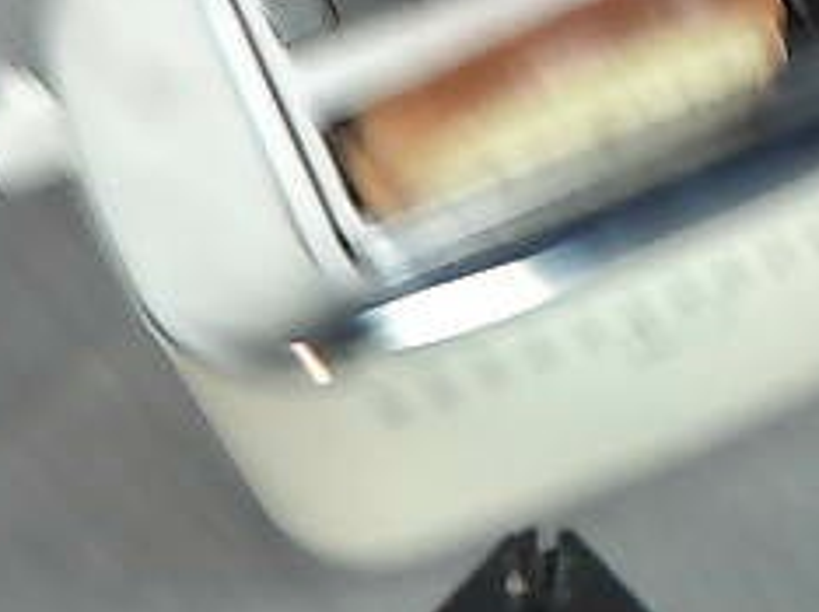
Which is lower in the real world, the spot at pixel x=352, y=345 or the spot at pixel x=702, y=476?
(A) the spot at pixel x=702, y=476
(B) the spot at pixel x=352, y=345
(A) the spot at pixel x=702, y=476

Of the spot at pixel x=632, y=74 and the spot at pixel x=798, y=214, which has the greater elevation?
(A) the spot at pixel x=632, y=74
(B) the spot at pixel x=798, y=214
(A) the spot at pixel x=632, y=74

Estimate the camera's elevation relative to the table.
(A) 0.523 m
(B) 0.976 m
(A) 0.523 m

